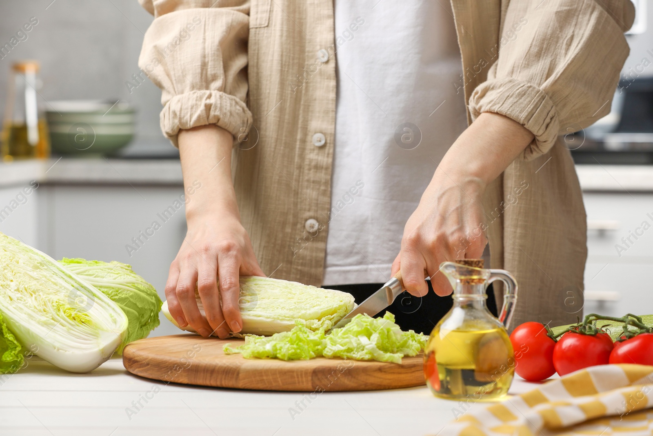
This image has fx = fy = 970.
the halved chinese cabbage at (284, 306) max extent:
23.8 centimeters
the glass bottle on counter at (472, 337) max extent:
13.4 centimeters
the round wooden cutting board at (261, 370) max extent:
31.3 centimeters
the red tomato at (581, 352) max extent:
6.4 centimeters
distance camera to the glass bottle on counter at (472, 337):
91.7 centimeters
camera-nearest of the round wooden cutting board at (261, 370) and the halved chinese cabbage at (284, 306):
The round wooden cutting board
